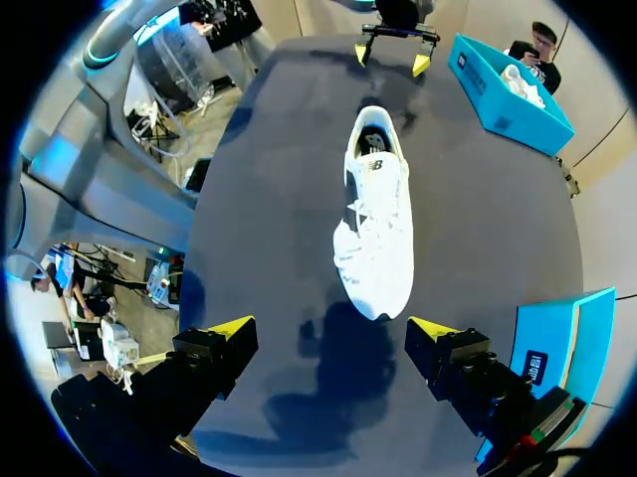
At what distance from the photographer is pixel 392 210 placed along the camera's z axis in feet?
0.790

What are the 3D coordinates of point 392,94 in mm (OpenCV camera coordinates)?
(146, -362, 395)

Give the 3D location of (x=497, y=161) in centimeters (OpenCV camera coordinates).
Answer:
(36.6, -18.5, 33.0)

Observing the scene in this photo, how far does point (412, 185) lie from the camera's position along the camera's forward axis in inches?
13.16

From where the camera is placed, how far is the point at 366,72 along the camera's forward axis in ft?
1.409

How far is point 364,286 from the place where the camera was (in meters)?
0.240

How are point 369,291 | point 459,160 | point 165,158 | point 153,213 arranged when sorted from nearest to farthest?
1. point 369,291
2. point 459,160
3. point 153,213
4. point 165,158

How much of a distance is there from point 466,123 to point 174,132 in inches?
103.65

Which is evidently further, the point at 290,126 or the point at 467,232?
the point at 290,126

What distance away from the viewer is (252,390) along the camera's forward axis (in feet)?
0.909

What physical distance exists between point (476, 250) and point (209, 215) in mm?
498

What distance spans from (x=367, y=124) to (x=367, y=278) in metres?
0.222

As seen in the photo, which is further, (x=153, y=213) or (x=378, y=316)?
(x=153, y=213)

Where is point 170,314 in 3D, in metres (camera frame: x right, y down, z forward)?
(-1.153, 0.500, 1.108)

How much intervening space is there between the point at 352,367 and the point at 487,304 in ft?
0.804

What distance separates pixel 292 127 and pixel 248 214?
0.210m

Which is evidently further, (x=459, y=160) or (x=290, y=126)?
(x=290, y=126)

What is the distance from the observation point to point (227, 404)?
0.270m

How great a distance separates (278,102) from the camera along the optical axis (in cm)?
42.2

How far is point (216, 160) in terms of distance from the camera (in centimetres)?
39.6

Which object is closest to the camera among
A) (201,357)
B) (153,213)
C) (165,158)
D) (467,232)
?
(201,357)

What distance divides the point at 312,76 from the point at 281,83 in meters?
0.089

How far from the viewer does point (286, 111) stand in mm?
409
